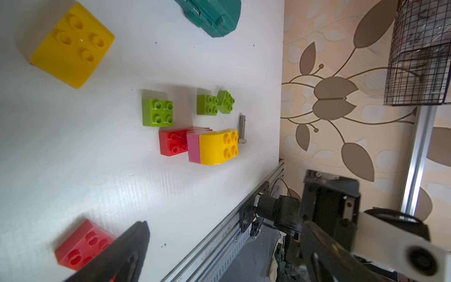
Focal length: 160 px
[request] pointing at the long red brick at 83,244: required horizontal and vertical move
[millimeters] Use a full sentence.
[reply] The lateral and vertical move bringing the gripper in line with the long red brick at 83,244 is 131 mm left and 56 mm down.
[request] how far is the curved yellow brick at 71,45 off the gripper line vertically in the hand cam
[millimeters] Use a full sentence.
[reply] To line the gripper up with the curved yellow brick at 71,45 in its own frame, it must move 95 mm up.
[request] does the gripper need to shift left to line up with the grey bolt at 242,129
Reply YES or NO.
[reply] NO
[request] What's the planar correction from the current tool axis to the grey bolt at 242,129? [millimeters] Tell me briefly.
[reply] Shift 41 mm right and 60 mm down.
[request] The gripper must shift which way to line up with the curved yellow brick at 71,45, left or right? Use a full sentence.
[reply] To line up with the curved yellow brick at 71,45, the gripper must shift left.
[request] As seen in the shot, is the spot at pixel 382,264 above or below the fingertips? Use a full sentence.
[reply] The spot at pixel 382,264 appears below the fingertips in the shot.
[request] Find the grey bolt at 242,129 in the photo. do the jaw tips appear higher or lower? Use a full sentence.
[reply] In the photo, the jaw tips appear lower than the grey bolt at 242,129.
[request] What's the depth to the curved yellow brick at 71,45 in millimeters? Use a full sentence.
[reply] Relative to the camera, the curved yellow brick at 71,45 sits at a depth of 127 mm.
